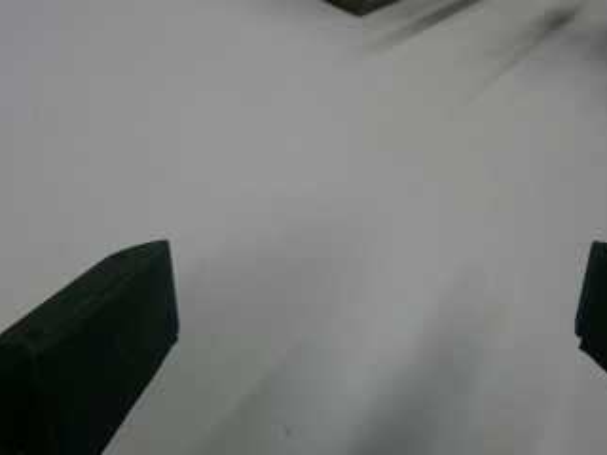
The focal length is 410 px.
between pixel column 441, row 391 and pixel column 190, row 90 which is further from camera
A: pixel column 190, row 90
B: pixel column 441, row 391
A: pixel column 190, row 90
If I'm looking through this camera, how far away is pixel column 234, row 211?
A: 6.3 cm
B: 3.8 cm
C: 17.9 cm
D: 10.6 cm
C: 17.9 cm
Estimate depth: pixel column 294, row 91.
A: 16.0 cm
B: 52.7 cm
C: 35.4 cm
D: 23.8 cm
D: 23.8 cm
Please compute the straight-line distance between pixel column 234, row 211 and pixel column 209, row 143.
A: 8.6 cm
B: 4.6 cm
B: 4.6 cm
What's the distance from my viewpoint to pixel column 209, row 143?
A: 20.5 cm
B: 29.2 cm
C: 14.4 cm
A: 20.5 cm
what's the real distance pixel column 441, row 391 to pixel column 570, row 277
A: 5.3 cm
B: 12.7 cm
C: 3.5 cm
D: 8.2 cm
D: 8.2 cm
